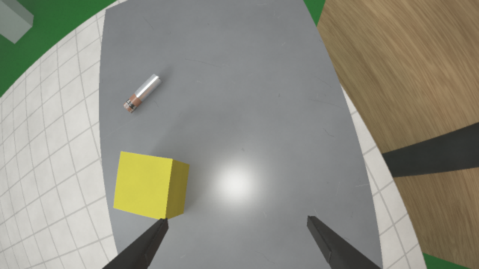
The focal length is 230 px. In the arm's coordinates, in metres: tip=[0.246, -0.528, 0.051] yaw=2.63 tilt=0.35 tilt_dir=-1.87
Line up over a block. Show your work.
Block: at (150, 185)
Going straight down, the gripper lands at: (245, 208)
Error right in the picture ≈ -0.074 m
Error up in the picture ≈ 0.022 m
Picture right, in the arm's axes = (cos(yaw), sin(yaw)) = (cos(2.63), sin(2.63)) = (-0.872, 0.490)
Picture up, in the arm's axes = (-sin(yaw), cos(yaw)) = (-0.490, -0.872)
Move = error right × picture right + error up × picture up = -0.074 × (-0.872, 0.490) + 0.022 × (-0.490, -0.872) = (0.054, -0.055) m
Target = tip + move = (0.246, -0.528) + (0.054, -0.055) = (0.300, -0.583) m
Length of the move = √(0.054² + (-0.055)²) = 0.077 m
Lined up already (within 0.02 m)? 0.077 ≥ 0.02, so no
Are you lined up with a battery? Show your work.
Battery: at (142, 93)
Going straight down, the gripper lands at: (245, 208)
Error right in the picture ≈ -0.108 m
Error up in the picture ≈ 0.121 m
Picture right, in the arm's axes = (cos(yaw), sin(yaw)) = (cos(2.63), sin(2.63)) = (-0.872, 0.490)
Picture up, in the arm's axes = (-sin(yaw), cos(yaw)) = (-0.490, -0.872)
Move = error right × picture right + error up × picture up = -0.108 × (-0.872, 0.490) + 0.121 × (-0.490, -0.872) = (0.035, -0.158) m
Target = tip + move = (0.246, -0.528) + (0.035, -0.158) = (0.281, -0.686) m
Length of the move = √(0.035² + (-0.158)²) = 0.162 m
Lined up (within 0.02 m)? 0.162 ≥ 0.02, so no
